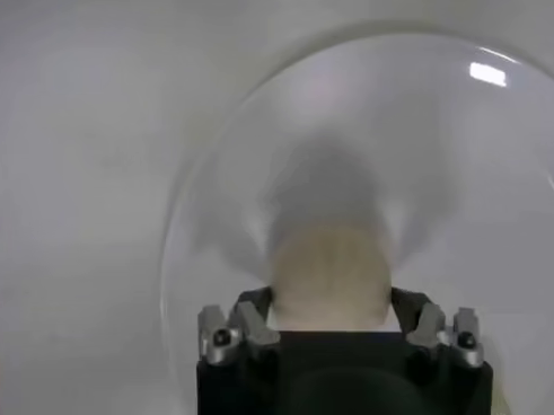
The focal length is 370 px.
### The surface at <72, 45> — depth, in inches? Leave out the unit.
10.0

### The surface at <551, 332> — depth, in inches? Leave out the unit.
9.4

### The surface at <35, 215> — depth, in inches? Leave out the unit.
10.0

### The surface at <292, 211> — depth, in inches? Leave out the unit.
9.6

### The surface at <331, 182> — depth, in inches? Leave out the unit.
9.6

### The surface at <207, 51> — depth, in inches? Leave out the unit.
9.9

